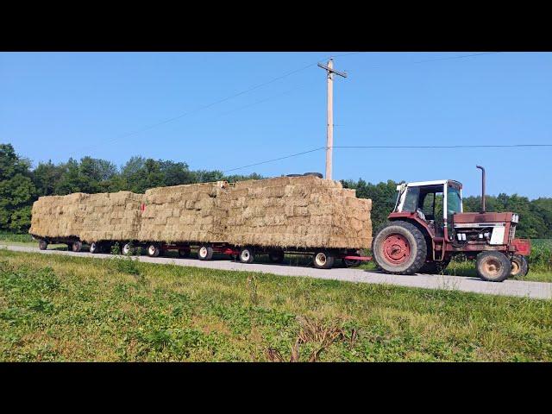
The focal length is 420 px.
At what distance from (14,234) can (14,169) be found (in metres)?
13.7

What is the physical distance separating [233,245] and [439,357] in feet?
51.1

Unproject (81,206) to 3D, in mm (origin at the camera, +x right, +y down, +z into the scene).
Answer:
(-12680, -28, 27328)

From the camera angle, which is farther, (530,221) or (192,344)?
(530,221)

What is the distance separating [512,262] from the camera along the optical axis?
13.1 m

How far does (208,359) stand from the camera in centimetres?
431

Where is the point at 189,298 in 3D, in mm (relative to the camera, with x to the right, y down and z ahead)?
(-1603, 1699, 7754)

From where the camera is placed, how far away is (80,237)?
2620 centimetres

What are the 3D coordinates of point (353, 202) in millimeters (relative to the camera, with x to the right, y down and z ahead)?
(3085, -190, 16750)

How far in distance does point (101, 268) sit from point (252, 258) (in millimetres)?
7084

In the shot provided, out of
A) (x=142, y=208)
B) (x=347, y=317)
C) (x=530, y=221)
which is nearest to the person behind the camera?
(x=347, y=317)

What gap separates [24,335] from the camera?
4.98 metres

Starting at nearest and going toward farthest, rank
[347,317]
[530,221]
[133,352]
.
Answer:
[133,352] → [347,317] → [530,221]

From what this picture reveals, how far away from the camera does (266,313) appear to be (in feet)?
21.1

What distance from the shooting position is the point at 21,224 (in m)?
49.8

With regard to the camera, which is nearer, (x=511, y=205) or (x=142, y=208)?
(x=142, y=208)

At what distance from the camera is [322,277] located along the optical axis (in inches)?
474

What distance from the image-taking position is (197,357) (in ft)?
14.2

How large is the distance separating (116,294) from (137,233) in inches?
664

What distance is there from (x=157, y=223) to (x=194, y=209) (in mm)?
2975

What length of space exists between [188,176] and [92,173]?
2041cm

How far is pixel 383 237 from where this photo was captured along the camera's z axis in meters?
13.7

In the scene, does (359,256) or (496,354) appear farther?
(359,256)
